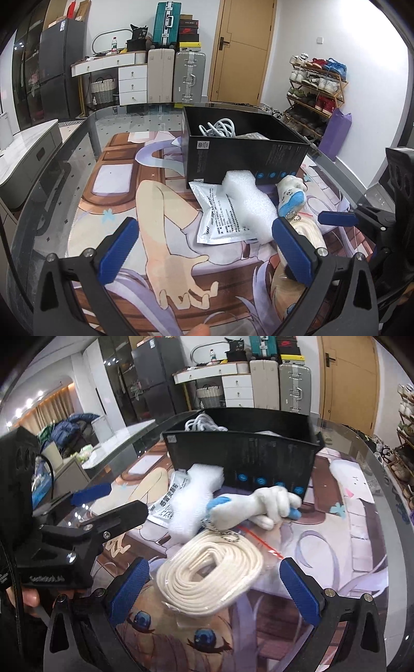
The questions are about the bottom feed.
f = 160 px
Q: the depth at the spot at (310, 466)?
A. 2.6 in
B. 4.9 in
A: B
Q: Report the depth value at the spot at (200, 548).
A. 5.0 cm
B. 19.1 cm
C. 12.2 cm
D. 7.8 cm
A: C
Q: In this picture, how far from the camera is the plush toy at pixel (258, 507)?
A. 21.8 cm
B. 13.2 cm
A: B
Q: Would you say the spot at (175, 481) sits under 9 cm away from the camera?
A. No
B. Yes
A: A
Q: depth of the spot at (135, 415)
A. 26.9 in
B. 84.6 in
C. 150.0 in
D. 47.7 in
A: B
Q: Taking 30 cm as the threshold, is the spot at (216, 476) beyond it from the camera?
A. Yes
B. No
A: B
